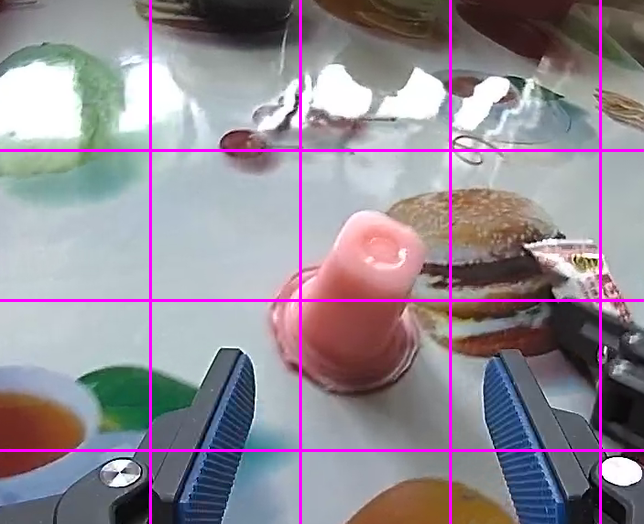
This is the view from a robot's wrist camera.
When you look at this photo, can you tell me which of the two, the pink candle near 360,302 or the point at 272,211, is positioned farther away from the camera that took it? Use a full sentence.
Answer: Looking at the pink candle near 360,302 and the point at 272,211, the one further back is the point at 272,211.
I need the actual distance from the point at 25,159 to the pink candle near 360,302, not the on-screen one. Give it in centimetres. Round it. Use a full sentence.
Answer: Going straight from the point at 25,159 to the pink candle near 360,302 covers 14 cm.
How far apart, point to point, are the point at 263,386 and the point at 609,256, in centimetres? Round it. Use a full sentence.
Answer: distance from the point at 263,386 to the point at 609,256 is roughly 17 cm
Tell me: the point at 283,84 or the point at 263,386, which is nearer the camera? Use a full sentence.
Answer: Of the point at 283,84 and the point at 263,386, the lower depth value goes to the point at 263,386.
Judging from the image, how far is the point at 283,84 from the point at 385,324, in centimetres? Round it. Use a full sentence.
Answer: Taking depth into account, the point at 283,84 and the point at 385,324 are 15 cm apart.
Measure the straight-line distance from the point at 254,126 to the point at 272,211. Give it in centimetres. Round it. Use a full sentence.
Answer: The distance of the point at 254,126 from the point at 272,211 is about 5 cm.
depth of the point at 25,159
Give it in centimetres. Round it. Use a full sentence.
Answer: The point at 25,159 has a depth from the camera of 19 cm.
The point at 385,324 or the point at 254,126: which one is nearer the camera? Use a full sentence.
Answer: Depth-wise, of the point at 385,324 and the point at 254,126, the nearer is the point at 385,324.
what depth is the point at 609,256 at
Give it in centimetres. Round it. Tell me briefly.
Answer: The point at 609,256 sits 24 cm from the camera.
